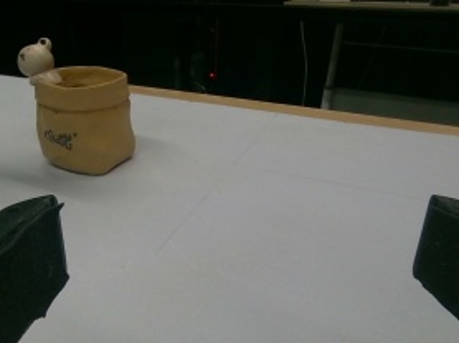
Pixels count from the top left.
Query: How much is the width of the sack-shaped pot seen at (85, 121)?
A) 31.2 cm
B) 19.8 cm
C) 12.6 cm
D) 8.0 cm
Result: D
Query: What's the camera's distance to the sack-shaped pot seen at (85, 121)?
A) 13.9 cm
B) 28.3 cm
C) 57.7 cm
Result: B
